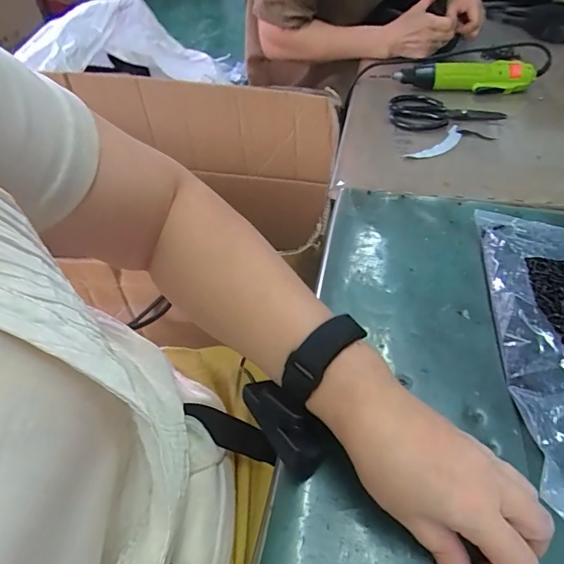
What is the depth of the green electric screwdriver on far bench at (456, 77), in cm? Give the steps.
Endpoints: (396, 71), (536, 78)
Real size: about 22.7 cm
Size in pixels = sqrt((536 - 396)^2 + (78 - 71)^2) = 140 px
Focal length: about 440 px
Distance from the camera = focal length * real size / size in pixels = 440 * 22.7 / 140 = 71.3 cm
